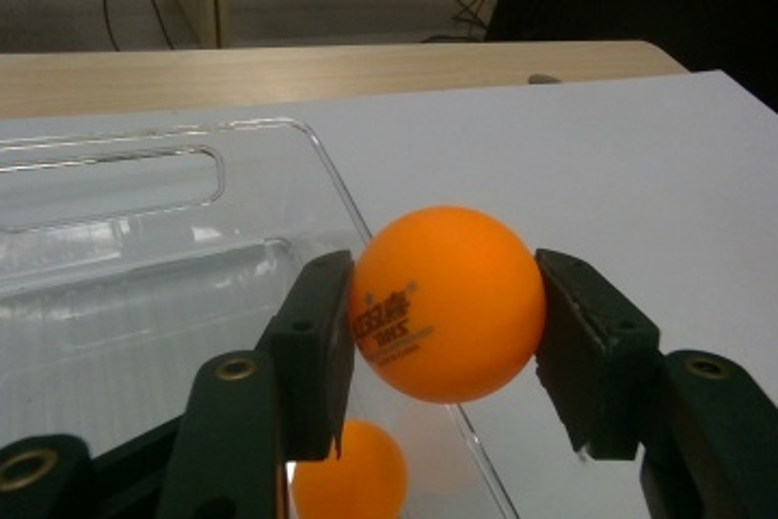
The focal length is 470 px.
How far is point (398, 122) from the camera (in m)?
0.34
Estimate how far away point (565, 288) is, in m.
0.08
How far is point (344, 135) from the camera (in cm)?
31.4
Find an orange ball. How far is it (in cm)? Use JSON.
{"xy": [446, 308], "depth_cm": 7.4}
